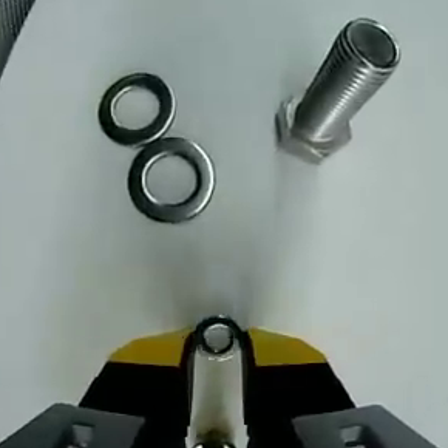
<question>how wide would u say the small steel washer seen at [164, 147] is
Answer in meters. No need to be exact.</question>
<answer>0.04</answer>
